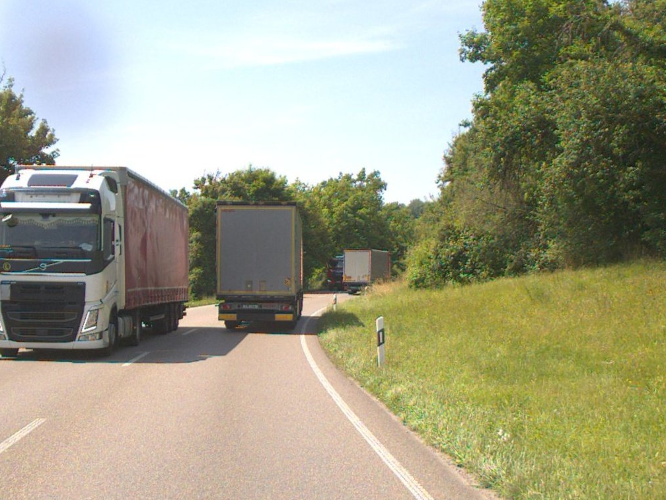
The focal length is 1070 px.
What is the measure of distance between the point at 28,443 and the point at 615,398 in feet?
21.9

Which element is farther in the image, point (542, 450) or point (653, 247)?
point (653, 247)

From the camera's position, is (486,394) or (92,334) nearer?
(486,394)

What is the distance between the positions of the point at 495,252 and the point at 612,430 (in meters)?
43.4

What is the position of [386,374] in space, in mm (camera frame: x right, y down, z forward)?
(809, 1807, 16269)

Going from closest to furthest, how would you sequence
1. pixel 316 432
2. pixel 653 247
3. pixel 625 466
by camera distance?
pixel 625 466, pixel 316 432, pixel 653 247

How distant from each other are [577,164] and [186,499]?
97.7ft

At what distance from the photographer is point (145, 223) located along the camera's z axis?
27.0 m

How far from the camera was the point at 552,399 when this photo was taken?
13096 millimetres

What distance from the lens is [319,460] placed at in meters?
9.59

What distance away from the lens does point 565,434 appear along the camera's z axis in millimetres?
10489

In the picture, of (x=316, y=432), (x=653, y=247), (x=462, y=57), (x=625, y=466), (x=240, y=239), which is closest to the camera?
(x=625, y=466)

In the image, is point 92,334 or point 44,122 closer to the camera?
point 92,334

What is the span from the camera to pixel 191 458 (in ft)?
31.4

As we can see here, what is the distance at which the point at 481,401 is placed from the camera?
43.5 feet

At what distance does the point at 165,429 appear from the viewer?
1135 cm

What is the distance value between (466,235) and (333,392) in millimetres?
41262

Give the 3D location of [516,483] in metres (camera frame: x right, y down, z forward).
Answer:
(1.34, 1.64, 7.91)

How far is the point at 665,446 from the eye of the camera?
9.71 m

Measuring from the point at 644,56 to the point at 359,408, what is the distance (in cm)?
2737

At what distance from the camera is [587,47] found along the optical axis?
43.9m

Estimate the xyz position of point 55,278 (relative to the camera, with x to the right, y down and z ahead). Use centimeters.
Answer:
(-588, 57, 2220)

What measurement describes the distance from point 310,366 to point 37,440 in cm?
1022
